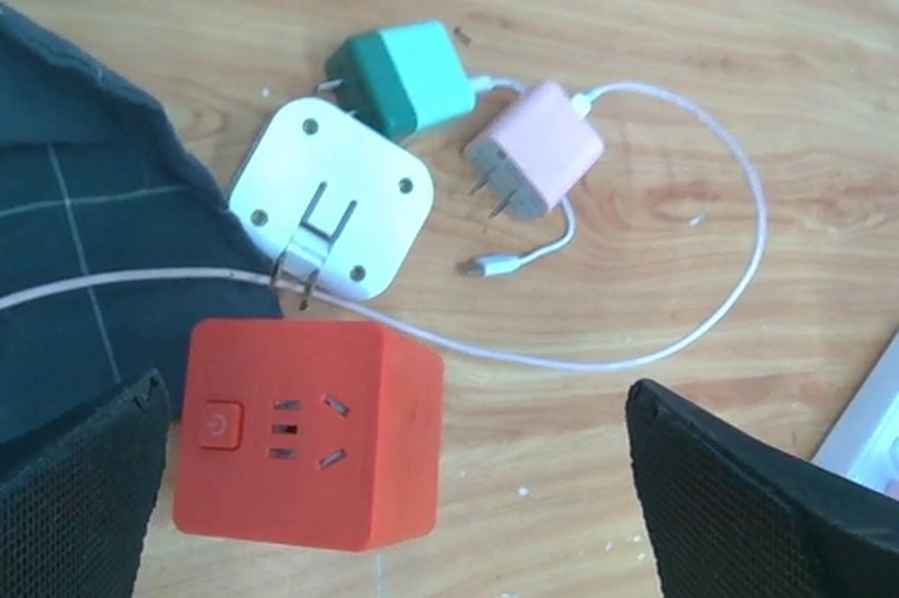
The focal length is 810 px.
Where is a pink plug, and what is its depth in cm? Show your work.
Pixel: (533, 150)
Edges: (498, 116), (569, 187)
Apparent span = √((569 − 498)² + (187 − 116)²) = 100 px
Real span ≈ 4.1 cm
Depth = focal length × real span / apparent span = 810 × 4.1 / 100 = 33.2 cm
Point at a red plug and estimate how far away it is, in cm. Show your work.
Pixel: (314, 393)
Edges: (302, 545), (317, 321)
Apparent span = √((317 − 302)² + (545 − 321)²) = 225 px
Real span ≈ 5.8 cm
Depth = focal length × real span / apparent span = 810 × 5.8 / 225 = 20.9 cm
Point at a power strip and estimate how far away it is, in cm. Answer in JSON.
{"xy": [870, 449], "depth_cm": 37.8}
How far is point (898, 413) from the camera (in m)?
0.392
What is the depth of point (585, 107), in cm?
35.2
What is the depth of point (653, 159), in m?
0.394
